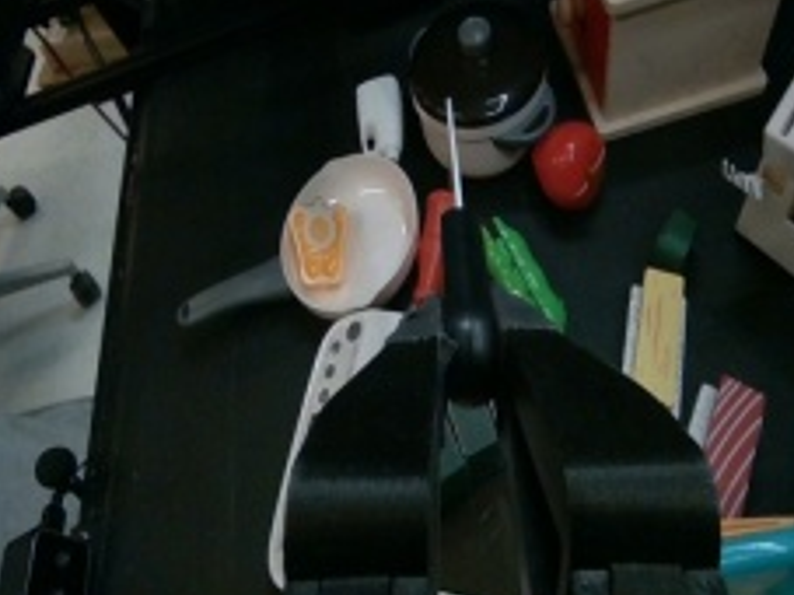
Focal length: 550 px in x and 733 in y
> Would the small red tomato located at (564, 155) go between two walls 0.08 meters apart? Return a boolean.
true
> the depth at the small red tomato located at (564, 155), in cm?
around 42.7 centimeters
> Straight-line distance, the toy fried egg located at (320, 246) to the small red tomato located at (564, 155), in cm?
around 20.5 centimeters
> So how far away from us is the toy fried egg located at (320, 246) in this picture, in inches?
around 18.0 inches
